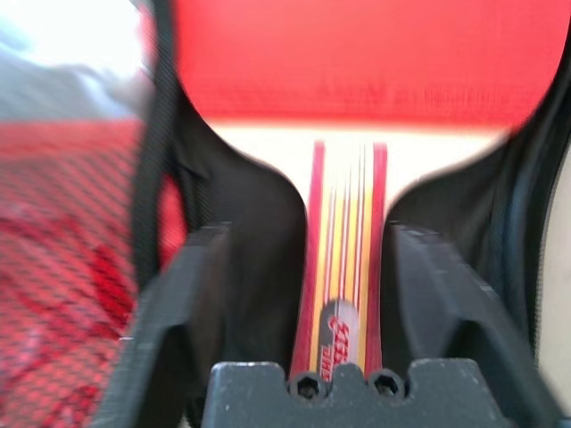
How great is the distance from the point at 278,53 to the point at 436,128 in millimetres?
65

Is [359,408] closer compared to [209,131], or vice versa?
[359,408]

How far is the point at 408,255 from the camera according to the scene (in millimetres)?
85

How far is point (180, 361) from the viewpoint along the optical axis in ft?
0.207

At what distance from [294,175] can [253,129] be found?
0.019 metres

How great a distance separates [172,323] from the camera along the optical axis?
60mm

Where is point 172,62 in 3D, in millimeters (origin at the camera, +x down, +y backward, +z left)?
(-59, -136, 42)

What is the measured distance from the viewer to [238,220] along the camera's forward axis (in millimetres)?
108

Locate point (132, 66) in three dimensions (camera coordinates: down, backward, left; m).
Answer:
(-0.058, -0.137, 0.058)

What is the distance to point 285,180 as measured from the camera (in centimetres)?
10.7

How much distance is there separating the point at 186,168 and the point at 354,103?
57 millimetres

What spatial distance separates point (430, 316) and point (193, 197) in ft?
0.247

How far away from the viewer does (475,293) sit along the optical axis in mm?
67

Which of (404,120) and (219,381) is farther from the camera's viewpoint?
(404,120)

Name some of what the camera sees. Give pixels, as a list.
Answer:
- handle [343, 259]

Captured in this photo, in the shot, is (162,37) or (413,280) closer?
(413,280)

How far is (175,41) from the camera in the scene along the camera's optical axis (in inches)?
5.39

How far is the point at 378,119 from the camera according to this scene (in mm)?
108
